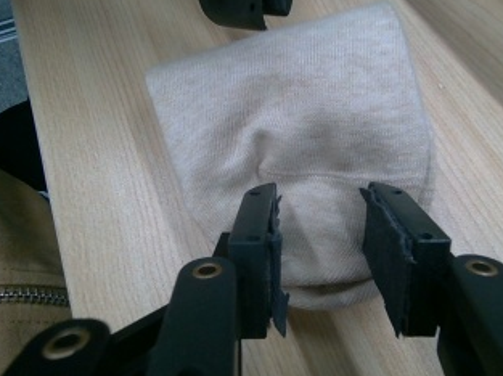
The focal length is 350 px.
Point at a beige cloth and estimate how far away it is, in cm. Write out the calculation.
Pixel: (288, 108)
Opposite edges: (267, 33), (352, 301)
Apparent size = √((352 − 267)² + (301 − 33)²) = 281 px
Real size ≈ 9.0 cm
Distance from the camera = focal length × real size ÷ apparent size = 350 × 9.0 ÷ 281 = 11.2 cm
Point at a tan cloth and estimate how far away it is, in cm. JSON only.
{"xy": [5, 248], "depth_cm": 14.9}
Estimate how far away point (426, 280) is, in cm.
7.0
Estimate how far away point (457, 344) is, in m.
0.064
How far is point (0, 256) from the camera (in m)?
0.145
